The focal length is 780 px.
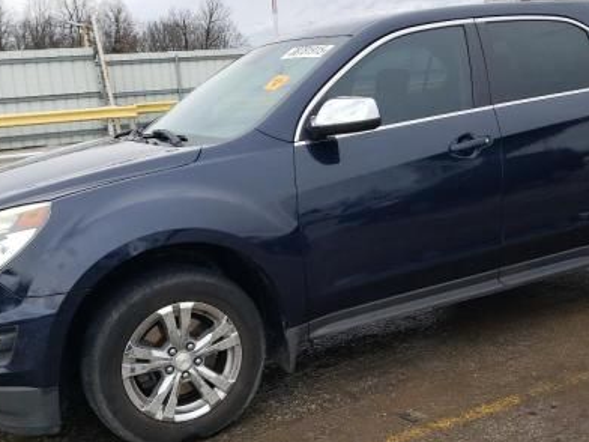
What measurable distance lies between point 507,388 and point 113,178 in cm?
207

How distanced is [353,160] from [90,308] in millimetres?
1329

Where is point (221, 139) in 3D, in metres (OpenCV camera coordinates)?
(-0.33, -0.38, 3.61)

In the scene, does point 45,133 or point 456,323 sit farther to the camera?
point 45,133

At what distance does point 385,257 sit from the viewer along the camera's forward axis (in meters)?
3.67

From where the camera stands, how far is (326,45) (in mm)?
3877

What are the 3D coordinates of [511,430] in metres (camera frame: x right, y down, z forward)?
(0.93, 0.90, 3.25)

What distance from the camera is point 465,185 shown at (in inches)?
151

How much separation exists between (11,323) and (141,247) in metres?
0.57

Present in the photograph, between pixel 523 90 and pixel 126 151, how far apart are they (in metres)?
2.07

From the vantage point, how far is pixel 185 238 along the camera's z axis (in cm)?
323

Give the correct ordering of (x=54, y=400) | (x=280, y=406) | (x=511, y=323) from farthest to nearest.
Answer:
(x=511, y=323)
(x=280, y=406)
(x=54, y=400)

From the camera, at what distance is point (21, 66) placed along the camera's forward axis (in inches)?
888

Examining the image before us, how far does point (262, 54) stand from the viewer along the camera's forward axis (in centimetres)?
444

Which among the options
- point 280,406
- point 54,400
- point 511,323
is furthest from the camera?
point 511,323

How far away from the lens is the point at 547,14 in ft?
14.2

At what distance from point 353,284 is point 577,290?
2.21 m

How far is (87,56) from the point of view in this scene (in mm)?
23256

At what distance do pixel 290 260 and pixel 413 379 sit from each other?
38.7 inches

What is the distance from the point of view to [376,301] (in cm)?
373

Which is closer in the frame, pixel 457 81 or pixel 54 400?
pixel 54 400

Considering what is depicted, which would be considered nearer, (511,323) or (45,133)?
(511,323)

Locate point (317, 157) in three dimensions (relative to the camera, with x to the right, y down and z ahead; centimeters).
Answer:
(11, -29, 353)
